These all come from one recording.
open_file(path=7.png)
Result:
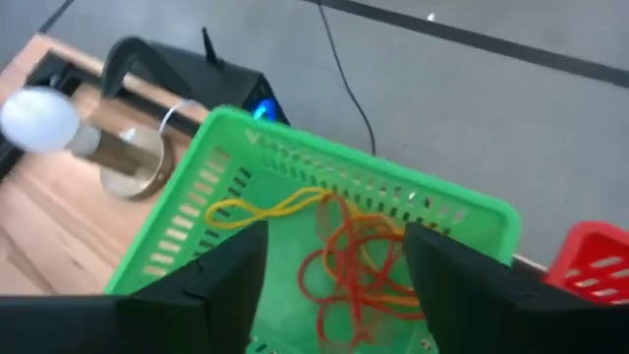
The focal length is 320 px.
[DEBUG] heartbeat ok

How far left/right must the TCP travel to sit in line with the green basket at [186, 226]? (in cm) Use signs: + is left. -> +8
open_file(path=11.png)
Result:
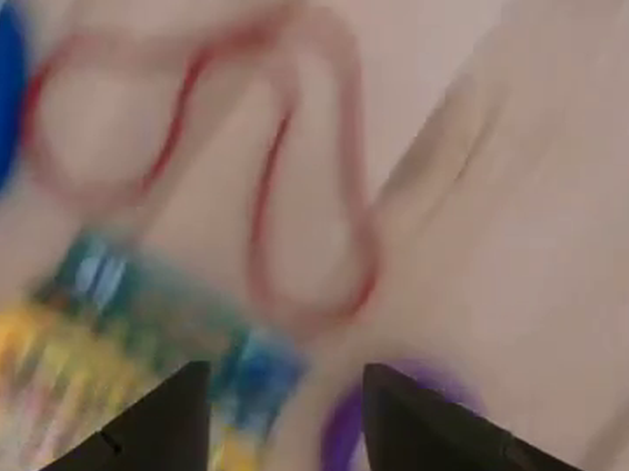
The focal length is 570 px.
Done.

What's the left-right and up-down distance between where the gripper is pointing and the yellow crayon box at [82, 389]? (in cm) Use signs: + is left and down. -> [+5, +1]
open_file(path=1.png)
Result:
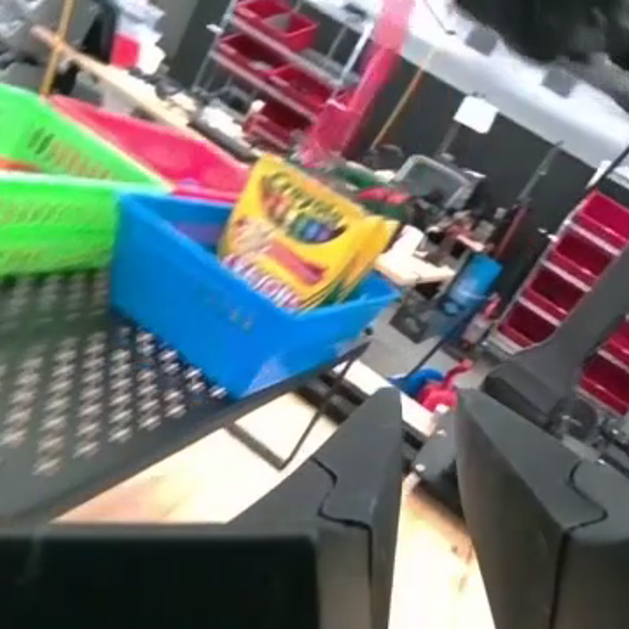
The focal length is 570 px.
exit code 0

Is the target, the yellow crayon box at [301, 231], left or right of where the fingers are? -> left
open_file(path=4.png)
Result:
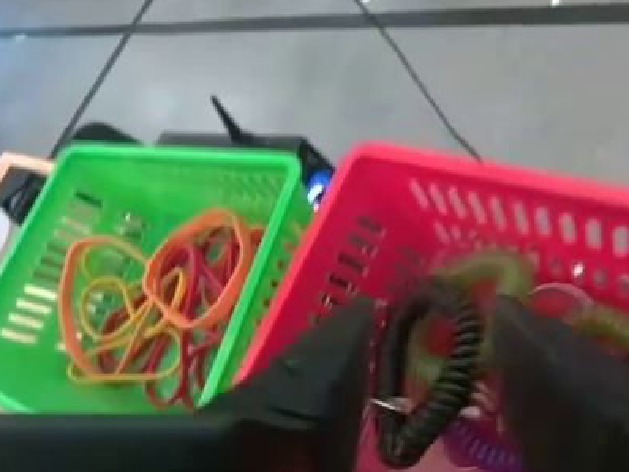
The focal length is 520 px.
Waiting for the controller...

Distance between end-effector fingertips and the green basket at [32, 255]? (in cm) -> 22
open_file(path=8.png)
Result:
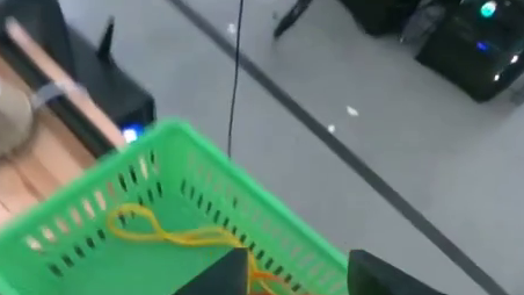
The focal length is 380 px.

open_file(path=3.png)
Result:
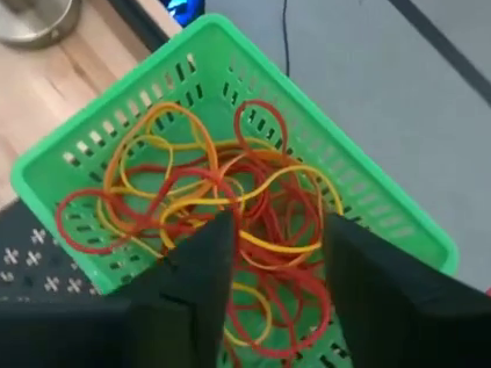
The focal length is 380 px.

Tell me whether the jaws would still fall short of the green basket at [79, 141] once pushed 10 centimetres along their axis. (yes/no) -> no
